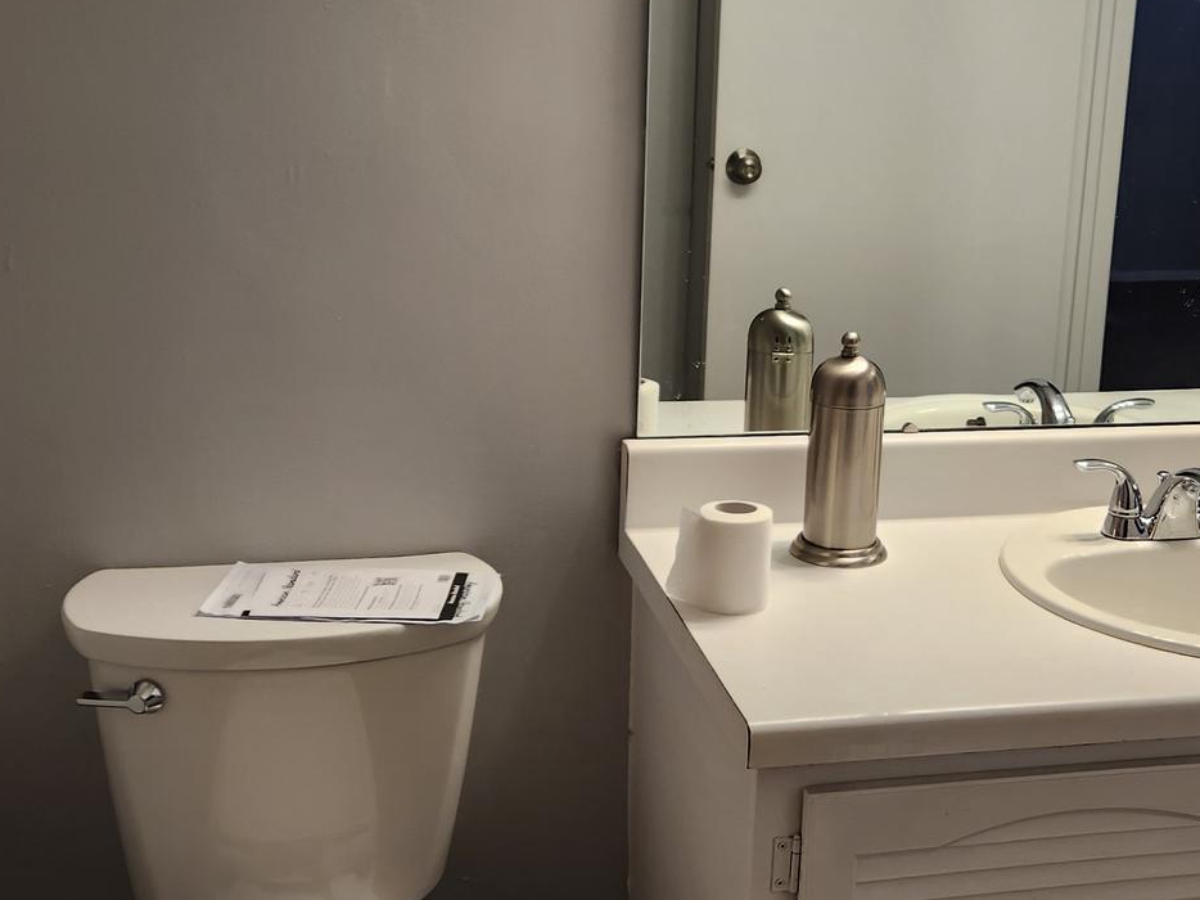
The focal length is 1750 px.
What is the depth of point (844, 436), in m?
1.848
